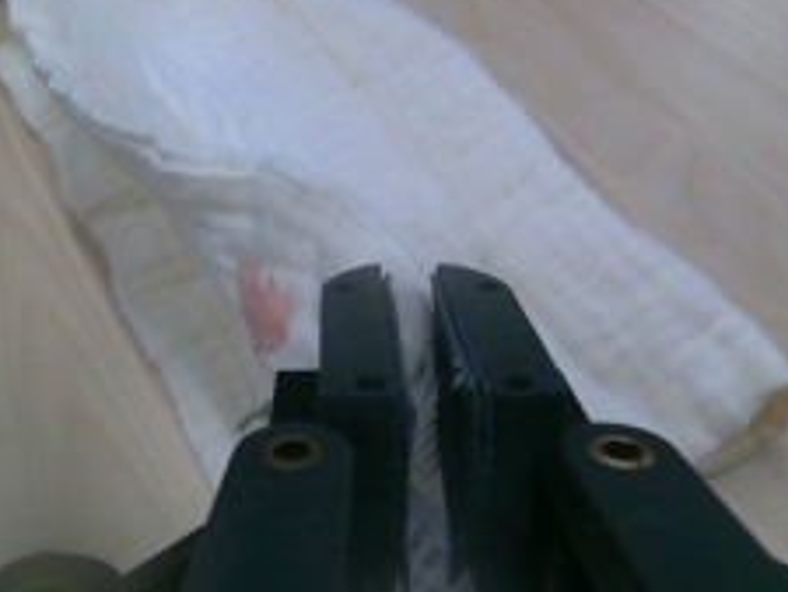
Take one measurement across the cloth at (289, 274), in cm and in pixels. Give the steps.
Actual size ≈ 12.8 cm
Edge pixels: (172, 398), (483, 70)
Size in the image = √((483 − 172)² + (398 − 70)²) = 452 px
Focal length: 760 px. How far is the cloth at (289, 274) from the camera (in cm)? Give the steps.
Distance from the camera = focal length × actual size ÷ size in the image = 760 × 12.8 ÷ 452 = 21.5 cm
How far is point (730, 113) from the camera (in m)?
0.22
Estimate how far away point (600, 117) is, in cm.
22.5
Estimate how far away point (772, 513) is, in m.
0.15
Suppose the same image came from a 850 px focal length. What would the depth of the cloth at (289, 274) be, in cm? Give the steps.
Distance from the camera = focal length × actual size ÷ size in the image = 850 × 12.8 ÷ 452 = 24.1 cm
